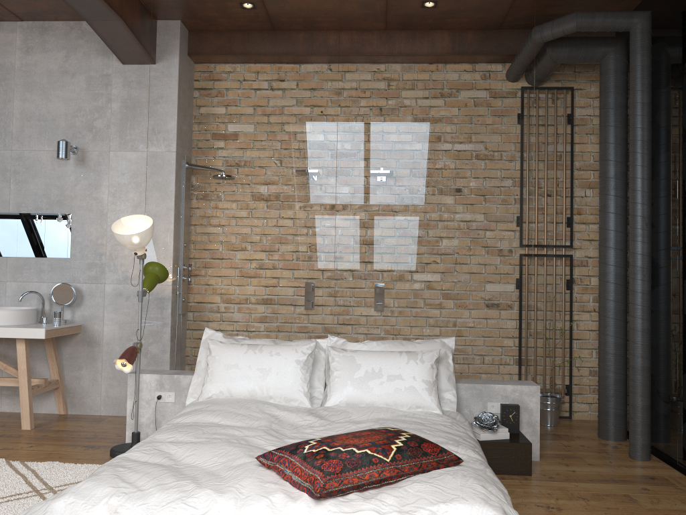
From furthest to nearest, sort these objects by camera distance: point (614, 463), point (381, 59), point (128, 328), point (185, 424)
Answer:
point (128, 328) > point (381, 59) > point (614, 463) > point (185, 424)

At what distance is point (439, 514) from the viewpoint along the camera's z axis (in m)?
2.06

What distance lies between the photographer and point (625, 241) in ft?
14.9

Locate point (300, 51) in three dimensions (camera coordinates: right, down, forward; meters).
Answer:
(-0.31, -1.51, 4.37)

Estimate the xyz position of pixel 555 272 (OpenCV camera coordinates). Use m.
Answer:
(1.84, 0.13, 5.15)

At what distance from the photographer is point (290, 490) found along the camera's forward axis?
2.21m

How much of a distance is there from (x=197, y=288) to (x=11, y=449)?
1605mm

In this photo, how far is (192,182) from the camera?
437 centimetres

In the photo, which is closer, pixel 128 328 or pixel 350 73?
pixel 350 73

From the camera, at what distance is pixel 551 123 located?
5.20 meters

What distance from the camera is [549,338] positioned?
5133mm

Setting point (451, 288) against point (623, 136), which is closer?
point (451, 288)

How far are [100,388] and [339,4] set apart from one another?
3.63 metres

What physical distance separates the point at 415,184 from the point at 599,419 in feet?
7.58

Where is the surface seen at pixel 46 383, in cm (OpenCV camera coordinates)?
(-238, 101, 477)

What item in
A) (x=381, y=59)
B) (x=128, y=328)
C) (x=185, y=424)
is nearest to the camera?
(x=185, y=424)

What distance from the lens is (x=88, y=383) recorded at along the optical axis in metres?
5.00

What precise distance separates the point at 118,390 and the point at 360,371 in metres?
2.42

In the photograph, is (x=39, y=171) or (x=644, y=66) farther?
(x=39, y=171)

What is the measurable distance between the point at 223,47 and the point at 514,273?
8.80 feet

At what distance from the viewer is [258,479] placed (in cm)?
226

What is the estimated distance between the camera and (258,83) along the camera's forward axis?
4.37 m

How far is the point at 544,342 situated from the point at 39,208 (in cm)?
450
